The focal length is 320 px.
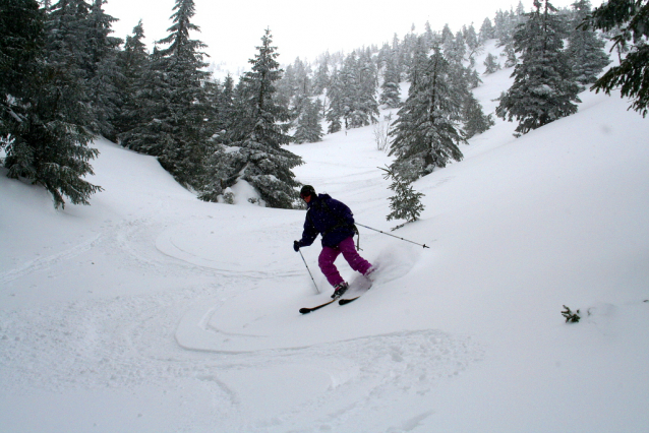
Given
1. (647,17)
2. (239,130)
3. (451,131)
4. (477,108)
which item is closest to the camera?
(647,17)

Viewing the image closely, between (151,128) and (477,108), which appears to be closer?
(151,128)

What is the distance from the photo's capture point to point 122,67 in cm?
2927

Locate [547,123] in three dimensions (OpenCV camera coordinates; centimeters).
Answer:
(1523, -635, 2186)

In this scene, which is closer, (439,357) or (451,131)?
(439,357)

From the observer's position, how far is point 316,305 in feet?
17.4

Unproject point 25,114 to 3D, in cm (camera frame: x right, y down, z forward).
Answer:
(-917, -314, 984)

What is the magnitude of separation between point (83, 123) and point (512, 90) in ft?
80.1

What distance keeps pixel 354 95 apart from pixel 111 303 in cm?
6912

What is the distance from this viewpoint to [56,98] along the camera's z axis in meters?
9.85

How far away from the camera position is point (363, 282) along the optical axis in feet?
17.8

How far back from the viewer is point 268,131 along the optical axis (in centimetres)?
1769

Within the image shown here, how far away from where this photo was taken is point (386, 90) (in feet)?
241

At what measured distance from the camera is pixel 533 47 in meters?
21.2

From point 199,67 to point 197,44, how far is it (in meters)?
1.54

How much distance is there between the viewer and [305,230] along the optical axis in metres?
5.70

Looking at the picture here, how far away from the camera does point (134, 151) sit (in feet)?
78.7

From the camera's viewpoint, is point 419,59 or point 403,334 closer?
point 403,334

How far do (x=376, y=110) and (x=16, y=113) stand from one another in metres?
62.5

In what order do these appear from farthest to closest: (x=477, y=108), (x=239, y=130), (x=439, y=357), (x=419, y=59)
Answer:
1. (x=477, y=108)
2. (x=419, y=59)
3. (x=239, y=130)
4. (x=439, y=357)

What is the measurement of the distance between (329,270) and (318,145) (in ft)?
167

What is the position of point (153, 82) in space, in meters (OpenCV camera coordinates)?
(-11.95, -9.32, 22.33)

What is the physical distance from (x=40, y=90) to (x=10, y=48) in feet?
4.54
